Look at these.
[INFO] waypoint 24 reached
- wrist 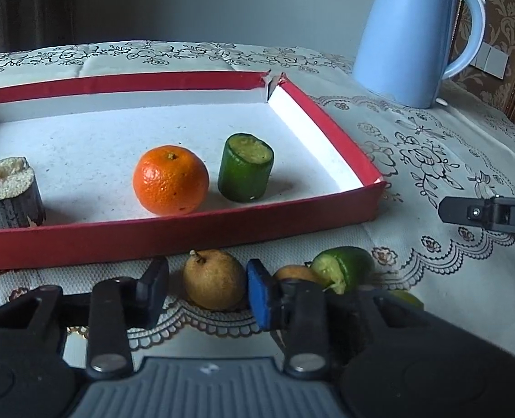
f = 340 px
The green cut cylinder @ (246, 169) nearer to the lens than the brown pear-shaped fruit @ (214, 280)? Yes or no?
No.

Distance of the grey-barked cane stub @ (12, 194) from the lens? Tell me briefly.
Around 14.0 cm.

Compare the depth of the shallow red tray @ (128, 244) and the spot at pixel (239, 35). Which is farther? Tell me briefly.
The spot at pixel (239, 35) is farther.

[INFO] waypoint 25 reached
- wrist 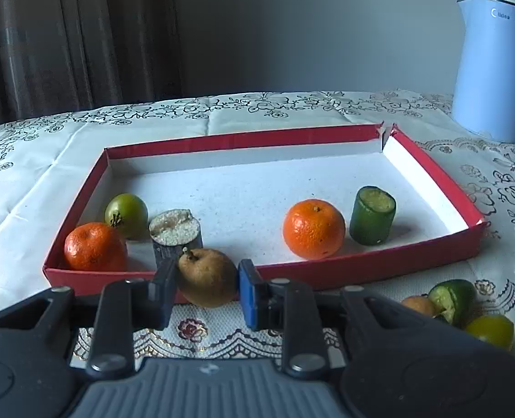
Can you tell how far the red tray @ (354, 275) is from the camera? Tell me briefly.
Somewhere near 20.6 cm.

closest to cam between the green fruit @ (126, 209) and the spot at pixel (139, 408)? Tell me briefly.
The spot at pixel (139, 408).

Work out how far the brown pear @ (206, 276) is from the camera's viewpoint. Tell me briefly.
Looks like 13.8 cm.

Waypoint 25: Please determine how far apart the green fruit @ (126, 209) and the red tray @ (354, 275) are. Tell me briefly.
16.8 cm or so.

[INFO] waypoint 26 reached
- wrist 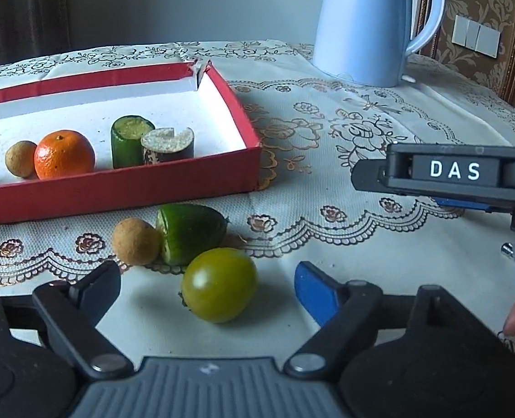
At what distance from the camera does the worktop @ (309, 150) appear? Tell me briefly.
It's about 28.5 cm away.

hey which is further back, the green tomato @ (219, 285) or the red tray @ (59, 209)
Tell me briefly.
The red tray, I'd say.

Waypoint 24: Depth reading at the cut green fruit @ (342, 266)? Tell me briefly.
Maybe 15.7 cm.

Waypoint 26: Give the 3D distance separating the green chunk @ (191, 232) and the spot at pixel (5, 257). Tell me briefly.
About 11.3 cm apart.

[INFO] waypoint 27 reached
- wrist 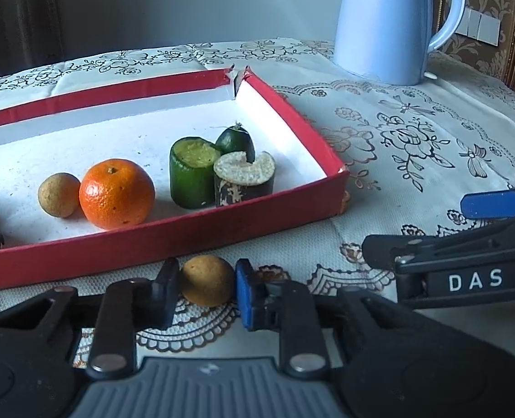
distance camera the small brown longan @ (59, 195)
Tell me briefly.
Depth: 17.4 cm.

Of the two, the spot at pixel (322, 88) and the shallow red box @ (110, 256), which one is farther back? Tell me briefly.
I think the spot at pixel (322, 88).

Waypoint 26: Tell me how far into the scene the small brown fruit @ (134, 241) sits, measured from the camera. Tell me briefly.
Roughly 15.9 cm.

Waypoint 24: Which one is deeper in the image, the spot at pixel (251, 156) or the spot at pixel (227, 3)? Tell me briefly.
The spot at pixel (227, 3) is the more distant one.

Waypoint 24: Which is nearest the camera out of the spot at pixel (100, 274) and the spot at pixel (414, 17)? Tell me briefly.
the spot at pixel (100, 274)

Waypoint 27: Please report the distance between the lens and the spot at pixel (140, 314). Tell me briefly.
Around 9.4 cm.

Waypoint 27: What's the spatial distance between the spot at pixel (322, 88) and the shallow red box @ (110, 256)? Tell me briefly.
My estimate is 32.8 cm.

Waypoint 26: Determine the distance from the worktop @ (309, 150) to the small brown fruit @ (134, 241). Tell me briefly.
That's roughly 17.7 cm.

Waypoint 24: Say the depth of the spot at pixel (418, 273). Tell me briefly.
I'd estimate 19.9 cm.

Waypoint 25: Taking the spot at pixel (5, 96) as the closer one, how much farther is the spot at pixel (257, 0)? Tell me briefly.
It's 42.3 cm farther away.

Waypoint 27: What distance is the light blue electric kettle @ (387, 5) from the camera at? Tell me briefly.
38.7 cm or so.

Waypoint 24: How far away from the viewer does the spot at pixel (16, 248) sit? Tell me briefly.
About 12.9 cm from the camera.

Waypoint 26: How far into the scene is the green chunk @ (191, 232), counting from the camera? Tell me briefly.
The camera is 16.7 cm from the green chunk @ (191, 232).

